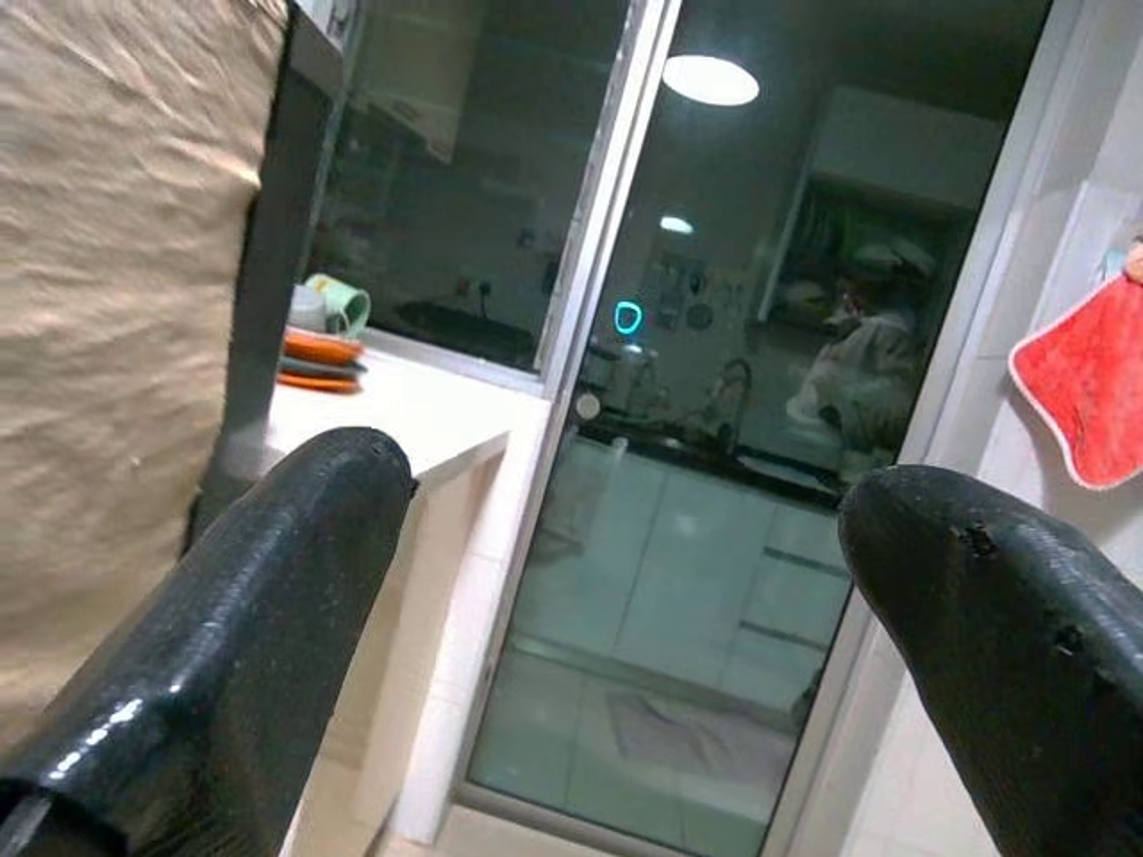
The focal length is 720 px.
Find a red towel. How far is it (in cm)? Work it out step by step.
Pixel: (1077, 370)
Edges: (1076, 307), (1076, 479)
Size in the image = 479 − 307 = 172 px
Actual size ≈ 23.2 cm
Depth = focal length × actual size / size in the image = 720 × 23.2 / 172 = 97.1 cm
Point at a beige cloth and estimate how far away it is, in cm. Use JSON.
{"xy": [136, 102], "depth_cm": 30.7}
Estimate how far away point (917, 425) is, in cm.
114.0
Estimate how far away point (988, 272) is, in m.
1.088
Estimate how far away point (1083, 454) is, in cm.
94.2
